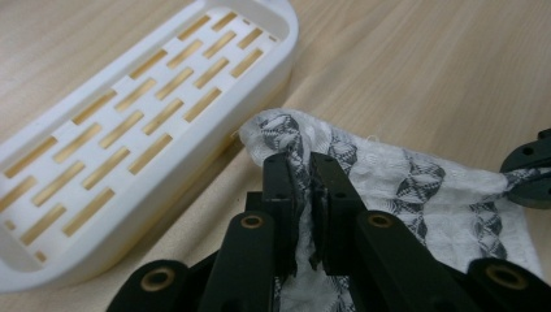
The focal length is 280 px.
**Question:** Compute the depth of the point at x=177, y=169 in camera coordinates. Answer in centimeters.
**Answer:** 10.8

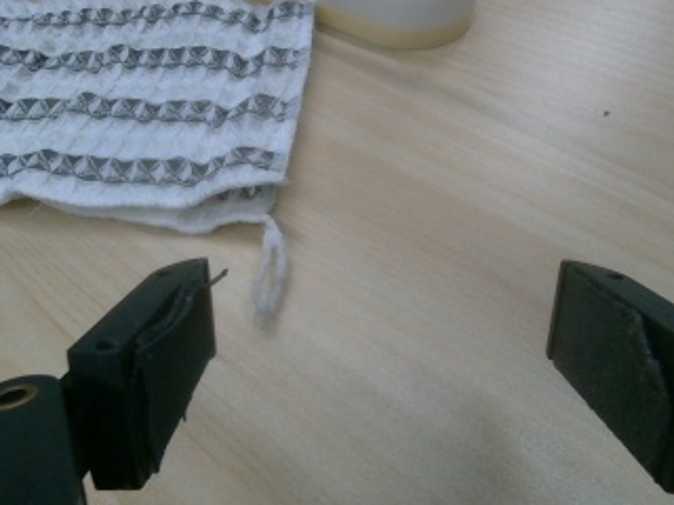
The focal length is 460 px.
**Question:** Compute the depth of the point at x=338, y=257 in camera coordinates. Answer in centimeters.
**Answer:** 15.5

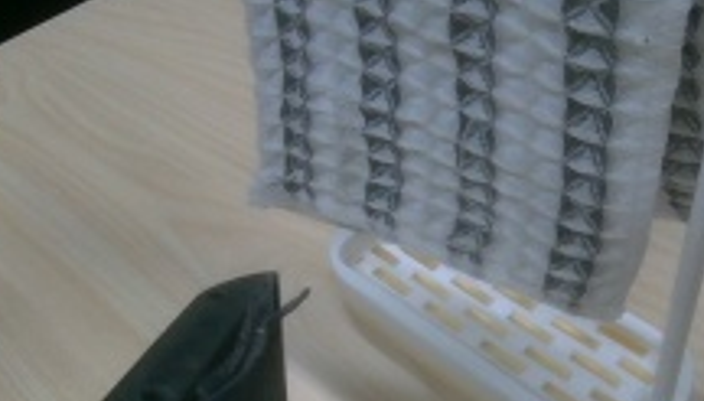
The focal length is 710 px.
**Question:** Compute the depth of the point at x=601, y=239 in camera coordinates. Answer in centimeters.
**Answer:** 19.1

